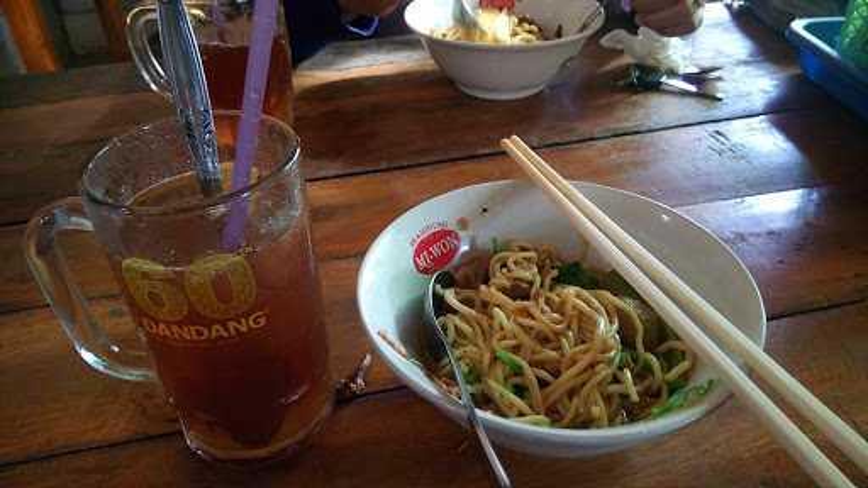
What's the depth to the crumpled tissue at (651, 49)? (in cm) Round it. Digits only. -> 69
How much distance separates the camera from the spot at (607, 373)? (in cm) Round it. Digits only. -> 40
How distant is the glass mug of iced tea at (202, 288) from the crumpled tissue at (651, 49)? (in cm) Round it. Digits only. -> 45
What's the distance from my viewpoint to the bowl of fried noodles at (548, 317)? (in cm) Round it. Digits only. -> 44
